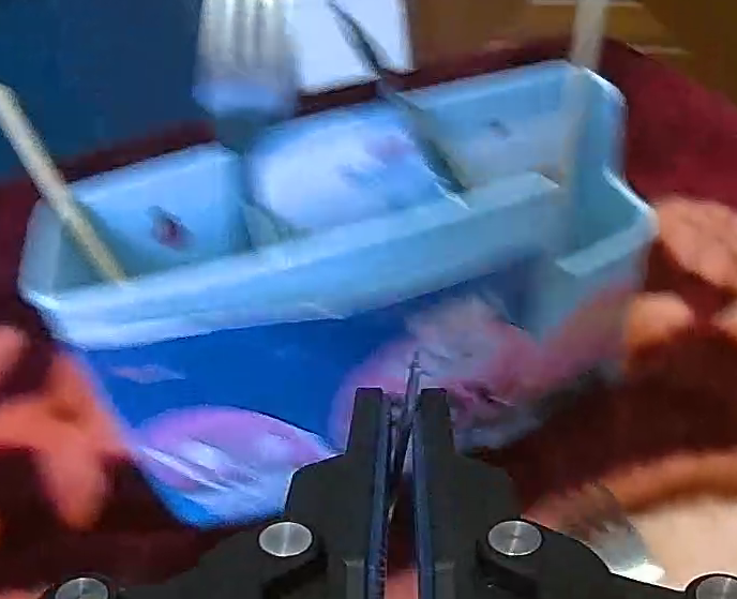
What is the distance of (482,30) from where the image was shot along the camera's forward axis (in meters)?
1.45

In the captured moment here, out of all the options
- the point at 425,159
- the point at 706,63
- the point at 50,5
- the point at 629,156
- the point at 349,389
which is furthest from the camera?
the point at 706,63

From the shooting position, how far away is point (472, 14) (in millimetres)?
1420

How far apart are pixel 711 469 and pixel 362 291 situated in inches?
5.86

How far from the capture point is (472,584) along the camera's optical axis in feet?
0.25

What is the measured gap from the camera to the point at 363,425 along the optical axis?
0.11m

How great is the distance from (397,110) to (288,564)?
16.5 centimetres

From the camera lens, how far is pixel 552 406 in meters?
0.24

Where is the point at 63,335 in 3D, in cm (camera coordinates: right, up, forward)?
(-7.8, -1.1, 15.7)

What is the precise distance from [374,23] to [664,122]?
125.5 cm

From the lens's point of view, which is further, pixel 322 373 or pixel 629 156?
pixel 629 156

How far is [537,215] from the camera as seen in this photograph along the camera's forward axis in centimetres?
16.7

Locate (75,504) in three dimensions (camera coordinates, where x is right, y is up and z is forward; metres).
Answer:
(-0.123, -0.087, 0.250)

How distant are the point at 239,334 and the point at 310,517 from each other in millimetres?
76

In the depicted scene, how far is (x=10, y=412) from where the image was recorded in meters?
0.28

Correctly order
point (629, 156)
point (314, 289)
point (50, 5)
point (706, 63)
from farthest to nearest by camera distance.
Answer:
point (706, 63), point (50, 5), point (629, 156), point (314, 289)

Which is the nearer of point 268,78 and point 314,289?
point 314,289

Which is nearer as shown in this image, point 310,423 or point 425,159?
point 310,423

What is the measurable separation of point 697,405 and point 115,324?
20.7 cm

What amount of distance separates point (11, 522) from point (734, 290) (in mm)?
356

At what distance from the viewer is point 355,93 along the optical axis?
47.5cm

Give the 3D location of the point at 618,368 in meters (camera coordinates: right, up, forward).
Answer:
(0.100, -0.029, 0.252)

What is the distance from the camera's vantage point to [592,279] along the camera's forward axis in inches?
7.84
